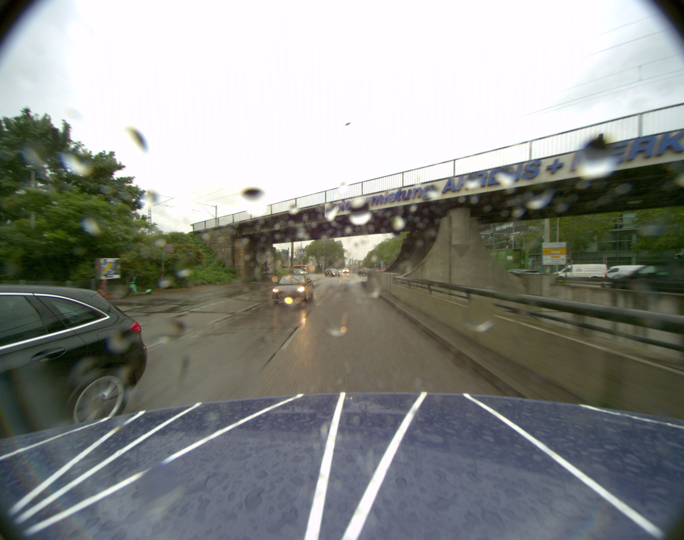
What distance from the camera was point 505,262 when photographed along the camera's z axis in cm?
2638

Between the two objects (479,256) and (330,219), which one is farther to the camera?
(330,219)

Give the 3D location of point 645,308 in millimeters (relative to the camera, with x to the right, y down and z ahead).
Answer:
(10204, 1218, 8123)

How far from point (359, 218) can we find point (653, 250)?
179 ft

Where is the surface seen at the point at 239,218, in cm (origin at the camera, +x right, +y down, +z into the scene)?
(-1080, -567, 2498)

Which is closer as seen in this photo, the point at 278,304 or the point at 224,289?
the point at 278,304

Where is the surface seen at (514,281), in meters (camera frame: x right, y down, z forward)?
(9.51, 0.48, 13.32)

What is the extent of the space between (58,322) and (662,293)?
15.7 meters

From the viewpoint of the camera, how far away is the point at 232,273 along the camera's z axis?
25808 millimetres

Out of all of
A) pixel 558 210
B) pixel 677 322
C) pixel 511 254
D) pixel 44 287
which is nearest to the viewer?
pixel 677 322

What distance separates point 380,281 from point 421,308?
28.8ft

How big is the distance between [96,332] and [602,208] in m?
22.0

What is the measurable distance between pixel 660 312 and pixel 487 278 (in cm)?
610

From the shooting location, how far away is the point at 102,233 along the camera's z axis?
42.3 feet

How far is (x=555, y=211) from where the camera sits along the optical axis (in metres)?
17.0

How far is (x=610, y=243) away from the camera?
137ft

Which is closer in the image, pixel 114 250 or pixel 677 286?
pixel 677 286

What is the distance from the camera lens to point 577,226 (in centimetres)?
3881

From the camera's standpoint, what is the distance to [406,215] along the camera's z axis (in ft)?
60.1

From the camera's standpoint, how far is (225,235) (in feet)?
86.7

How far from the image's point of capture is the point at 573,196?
13.4 metres

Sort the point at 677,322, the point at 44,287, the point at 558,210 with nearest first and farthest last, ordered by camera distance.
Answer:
1. the point at 677,322
2. the point at 44,287
3. the point at 558,210

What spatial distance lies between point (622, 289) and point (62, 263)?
26981 millimetres
